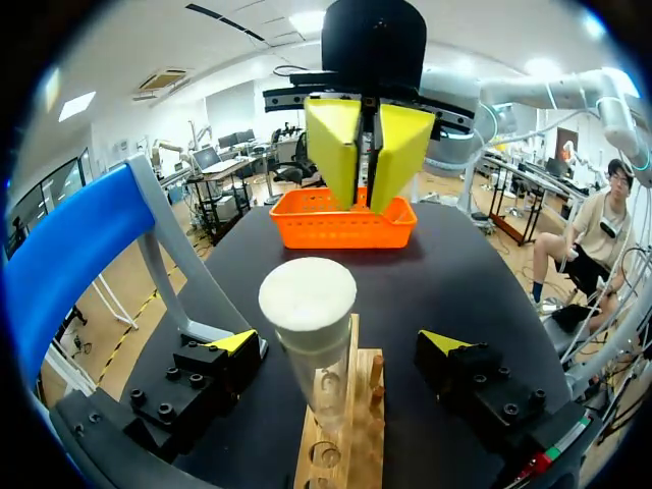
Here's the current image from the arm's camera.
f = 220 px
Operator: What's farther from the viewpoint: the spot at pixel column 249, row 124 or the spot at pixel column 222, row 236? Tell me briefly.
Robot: Farther: the spot at pixel column 249, row 124
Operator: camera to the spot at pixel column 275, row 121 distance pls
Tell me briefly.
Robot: Roughly 4.48m.
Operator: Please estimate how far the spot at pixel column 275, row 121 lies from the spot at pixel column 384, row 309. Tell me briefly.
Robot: The distance is about 5.60m.
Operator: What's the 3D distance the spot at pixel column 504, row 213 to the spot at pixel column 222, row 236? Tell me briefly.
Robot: Close to 3.70m.
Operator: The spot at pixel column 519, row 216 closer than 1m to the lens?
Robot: nope
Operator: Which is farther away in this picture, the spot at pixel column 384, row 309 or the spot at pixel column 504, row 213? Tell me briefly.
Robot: My answer is the spot at pixel column 504, row 213.
